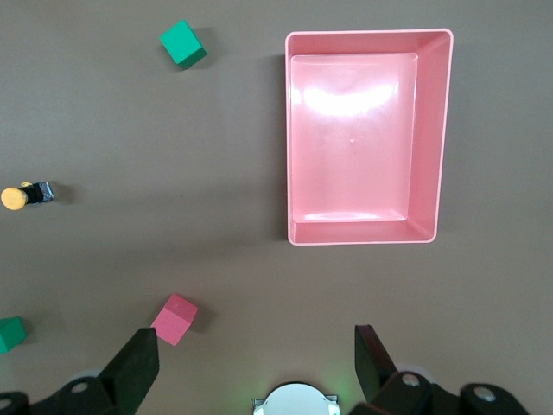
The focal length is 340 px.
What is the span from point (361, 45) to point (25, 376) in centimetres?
94.8

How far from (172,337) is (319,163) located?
0.43 metres

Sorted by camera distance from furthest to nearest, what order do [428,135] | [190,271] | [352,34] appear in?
1. [190,271]
2. [428,135]
3. [352,34]

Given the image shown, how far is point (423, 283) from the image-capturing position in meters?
0.66

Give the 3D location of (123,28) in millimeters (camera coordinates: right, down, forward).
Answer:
(-263, -305, 562)

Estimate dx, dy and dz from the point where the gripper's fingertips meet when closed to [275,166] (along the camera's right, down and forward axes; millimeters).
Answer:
(5, -137, 449)

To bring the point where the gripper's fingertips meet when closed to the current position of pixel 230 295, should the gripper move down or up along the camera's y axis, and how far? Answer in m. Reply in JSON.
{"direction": "down", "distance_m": 0.114}

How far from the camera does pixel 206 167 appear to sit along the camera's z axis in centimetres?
61.4

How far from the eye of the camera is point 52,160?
0.61m

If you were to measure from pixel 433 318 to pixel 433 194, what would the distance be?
0.969ft

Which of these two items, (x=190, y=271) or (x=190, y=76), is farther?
(x=190, y=271)

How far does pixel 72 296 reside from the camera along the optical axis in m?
0.68

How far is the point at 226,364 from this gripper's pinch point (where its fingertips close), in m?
0.62

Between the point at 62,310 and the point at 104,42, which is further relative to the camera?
the point at 62,310

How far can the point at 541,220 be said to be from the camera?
0.63 m

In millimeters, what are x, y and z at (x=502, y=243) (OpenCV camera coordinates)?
(433, 67, 640)

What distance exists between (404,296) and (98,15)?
0.76 metres

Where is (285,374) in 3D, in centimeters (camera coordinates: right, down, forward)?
(1.5, 35.7, 71.5)

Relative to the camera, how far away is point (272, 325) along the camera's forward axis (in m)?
0.69

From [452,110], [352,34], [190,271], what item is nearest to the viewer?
[352,34]

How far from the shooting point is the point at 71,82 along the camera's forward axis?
1.911 feet

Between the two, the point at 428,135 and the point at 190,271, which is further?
the point at 190,271

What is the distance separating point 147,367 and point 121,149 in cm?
55.4

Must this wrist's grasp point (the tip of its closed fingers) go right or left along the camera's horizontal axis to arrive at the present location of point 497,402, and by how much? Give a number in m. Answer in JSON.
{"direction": "right", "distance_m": 0.071}

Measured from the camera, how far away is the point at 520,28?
55.4 centimetres

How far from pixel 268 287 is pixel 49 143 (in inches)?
19.27

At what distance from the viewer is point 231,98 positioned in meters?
0.59
